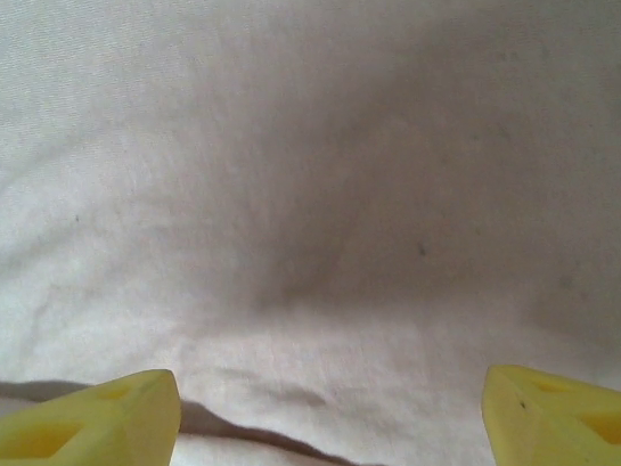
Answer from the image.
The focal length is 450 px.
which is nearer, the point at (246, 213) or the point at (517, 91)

the point at (517, 91)

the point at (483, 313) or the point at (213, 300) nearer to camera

the point at (483, 313)

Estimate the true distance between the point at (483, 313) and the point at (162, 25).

about 12.1 centimeters

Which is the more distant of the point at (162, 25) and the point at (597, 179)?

the point at (162, 25)

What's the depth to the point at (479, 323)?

about 11.5 centimeters

